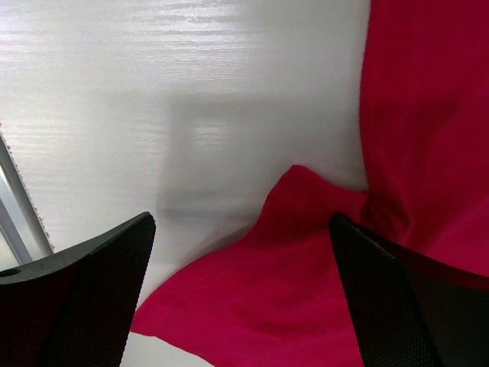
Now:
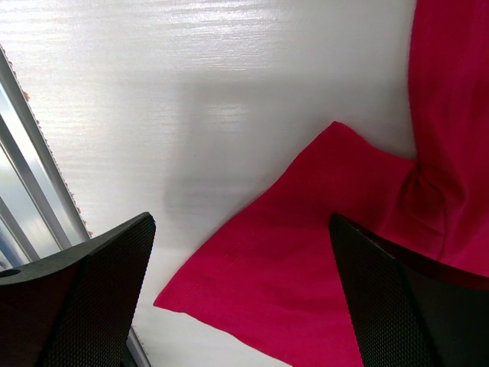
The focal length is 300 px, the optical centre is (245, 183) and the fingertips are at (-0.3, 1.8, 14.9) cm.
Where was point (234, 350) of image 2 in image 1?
out of view
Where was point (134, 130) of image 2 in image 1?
[114, 147]
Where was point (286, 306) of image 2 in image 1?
[257, 328]
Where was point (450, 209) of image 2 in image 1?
[398, 234]
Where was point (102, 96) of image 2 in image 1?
[79, 111]
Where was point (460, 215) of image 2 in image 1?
[407, 239]
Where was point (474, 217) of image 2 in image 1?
[419, 240]
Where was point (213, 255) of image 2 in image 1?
[188, 278]
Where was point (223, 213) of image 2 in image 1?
[201, 238]
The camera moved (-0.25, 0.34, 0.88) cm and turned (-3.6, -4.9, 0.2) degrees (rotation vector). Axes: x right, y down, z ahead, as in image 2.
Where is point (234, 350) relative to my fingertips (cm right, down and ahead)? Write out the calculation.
In image 1: out of view, so can't triangulate
Depth by eye: about 23.5 cm
Right of the camera = (x - centre x) * depth / focal length = (234 - 245) * 23.5 / 300 = -0.9 cm
Down from the camera = (y - centre y) * depth / focal length = (350 - 183) * 23.5 / 300 = 13.1 cm
Offset = (right, down, depth) - fingertips = (-0.9, 13.1, 23.5) - (-0.3, 1.8, 14.9) = (-0.6, 11.3, 8.6) cm
Would the fingertips close on that exact spot? no
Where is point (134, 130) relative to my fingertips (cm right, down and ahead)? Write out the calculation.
In image 1: (114, 147)
Lens distortion: small
Corrected for the turn = (114, 147) rotated by (3.6, 4.9, -0.2) degrees = (142, 130)
Disparity in x = 142 - 134 = 8 px, too small to triangulate
Depth by eye: about 14.0 cm
Right of the camera = (x - centre x) * depth / focal length = (134 - 245) * 14.0 / 300 = -5.2 cm
Down from the camera = (y - centre y) * depth / focal length = (130 - 183) * 14.0 / 300 = -2.5 cm
Offset = (right, down, depth) - fingertips = (-5.2, -2.5, 14.0) - (-0.3, 1.8, 14.9) = (-4.9, -4.3, -0.9) cm
Would the fingertips close on that exact spot? no
